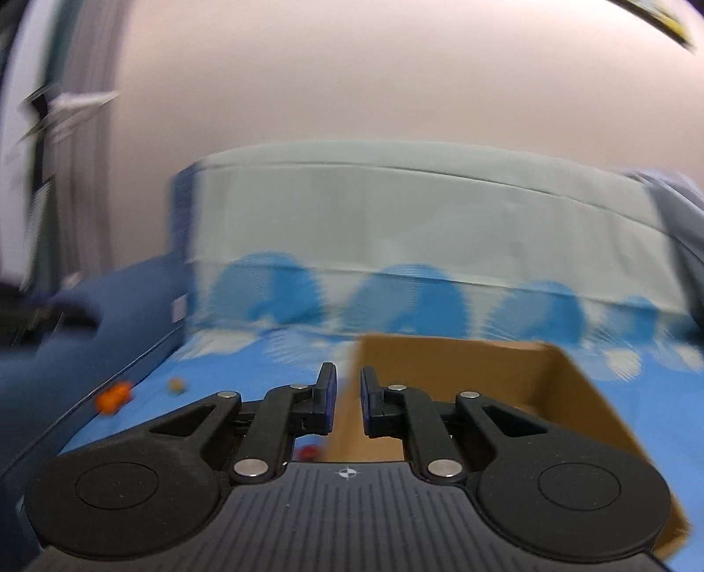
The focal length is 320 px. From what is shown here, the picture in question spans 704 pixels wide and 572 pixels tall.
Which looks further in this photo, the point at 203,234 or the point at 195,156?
the point at 195,156

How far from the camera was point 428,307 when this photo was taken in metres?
0.664

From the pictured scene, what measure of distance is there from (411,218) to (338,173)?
0.182 m

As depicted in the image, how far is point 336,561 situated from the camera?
0.108 ft

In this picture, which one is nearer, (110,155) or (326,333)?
(326,333)

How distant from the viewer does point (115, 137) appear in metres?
0.854

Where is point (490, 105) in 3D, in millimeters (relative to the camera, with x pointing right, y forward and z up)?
(384, 715, 506)

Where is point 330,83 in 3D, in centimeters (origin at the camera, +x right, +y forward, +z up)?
(-4.5, 75.4, 56.7)

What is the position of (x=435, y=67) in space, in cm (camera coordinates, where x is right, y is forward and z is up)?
(23.7, 70.9, 61.0)

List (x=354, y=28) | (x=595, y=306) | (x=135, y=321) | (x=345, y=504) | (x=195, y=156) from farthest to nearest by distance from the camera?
(x=195, y=156)
(x=354, y=28)
(x=595, y=306)
(x=135, y=321)
(x=345, y=504)

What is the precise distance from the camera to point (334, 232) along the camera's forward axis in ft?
2.206

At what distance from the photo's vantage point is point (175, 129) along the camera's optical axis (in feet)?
2.724

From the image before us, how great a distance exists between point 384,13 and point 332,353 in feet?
3.034

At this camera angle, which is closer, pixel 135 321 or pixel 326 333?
pixel 135 321

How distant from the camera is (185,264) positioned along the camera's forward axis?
70.9 centimetres

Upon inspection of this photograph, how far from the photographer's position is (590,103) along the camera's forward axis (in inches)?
25.93

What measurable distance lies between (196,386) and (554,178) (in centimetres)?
85.6

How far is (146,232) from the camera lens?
36.70 inches

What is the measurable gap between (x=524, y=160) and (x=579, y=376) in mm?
520

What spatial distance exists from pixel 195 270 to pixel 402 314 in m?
0.472

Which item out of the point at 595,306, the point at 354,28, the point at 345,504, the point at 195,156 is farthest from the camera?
the point at 195,156

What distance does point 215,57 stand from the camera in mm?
756

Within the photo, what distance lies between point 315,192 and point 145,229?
2.139 feet
